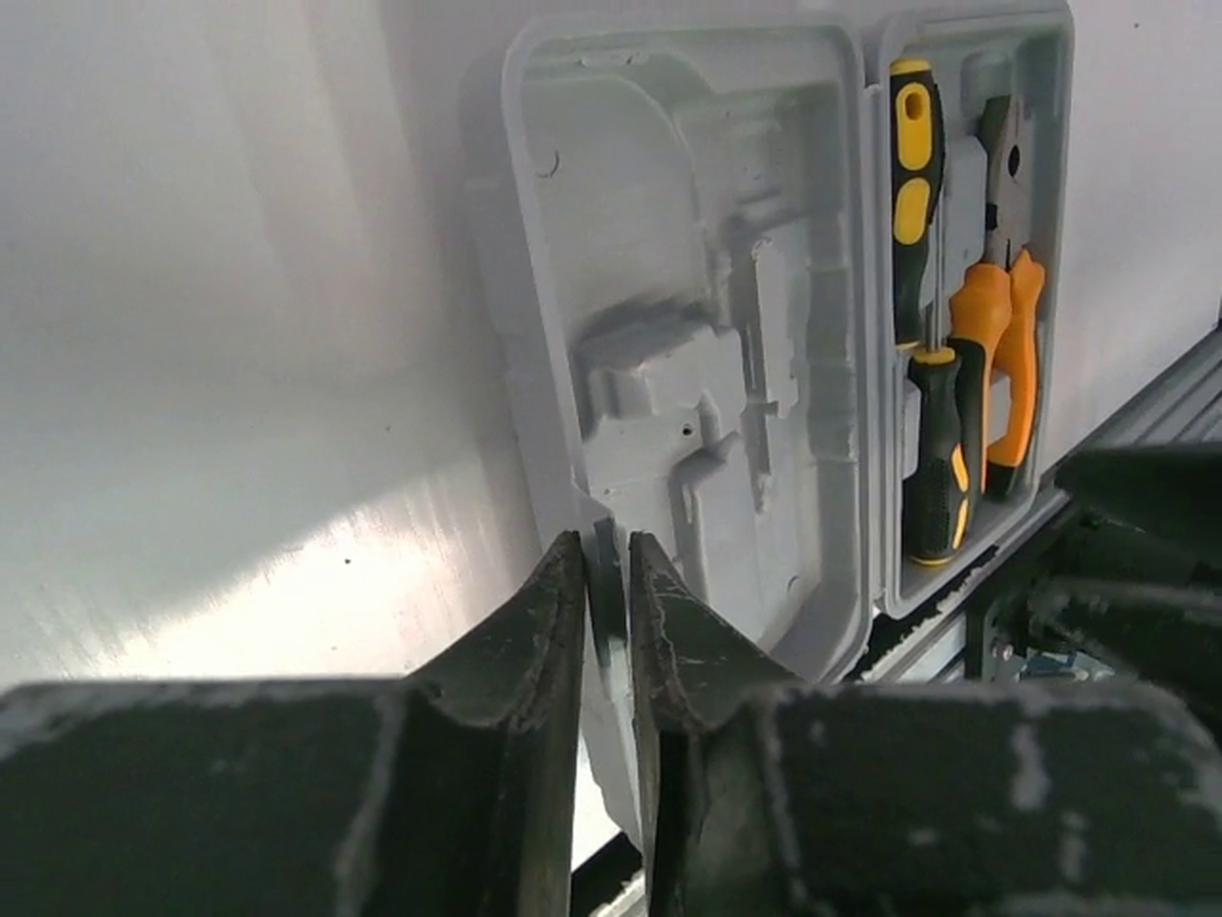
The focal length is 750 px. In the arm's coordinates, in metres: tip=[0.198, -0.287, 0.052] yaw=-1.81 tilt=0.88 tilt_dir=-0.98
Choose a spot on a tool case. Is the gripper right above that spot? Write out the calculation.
Tool case: pixel (680, 182)
Spot straight below the gripper: (546, 524)
Error right in the picture ≈ 0.047 m
Error up in the picture ≈ 0.074 m
Picture right, in the arm's axes = (cos(yaw), sin(yaw)) = (cos(-1.81), sin(-1.81)) = (-0.237, -0.972)
Picture up, in the arm's axes = (-sin(yaw), cos(yaw)) = (0.972, -0.237)
Move = error right × picture right + error up × picture up = 0.047 × (-0.237, -0.972) + 0.074 × (0.972, -0.237) = (0.061, -0.063) m
New position = tip + move = (0.198, -0.287) + (0.061, -0.063) = (0.259, -0.350) m
Length of the move = √(0.061² + (-0.063)²) = 0.088 m
Lined up (within 0.02 m)? 0.088 ≥ 0.02, so no
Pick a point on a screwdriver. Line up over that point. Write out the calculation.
Screwdriver: pixel (936, 488)
Spot straight below the gripper: (546, 524)
Error right in the picture ≈ 0.171 m
Error up in the picture ≈ -0.027 m (measured in the arm's xy plane; from this camera angle, the point appears above the landing spot)
Picture right, in the arm's axes = (cos(yaw), sin(yaw)) = (cos(-1.81), sin(-1.81)) = (-0.237, -0.972)
Picture up, in the arm's axes = (-sin(yaw), cos(yaw)) = (0.972, -0.237)
Move = error right × picture right + error up × picture up = 0.171 × (-0.237, -0.972) + (-0.027) × (0.972, -0.237) = (-0.067, -0.160) m
New position = tip + move = (0.198, -0.287) + (-0.067, -0.160) = (0.131, -0.447) m
Length of the move = √((-0.067)² + (-0.160)²) = 0.173 m
Already lined up (within 0.02 m)? 0.173 ≥ 0.02, so no
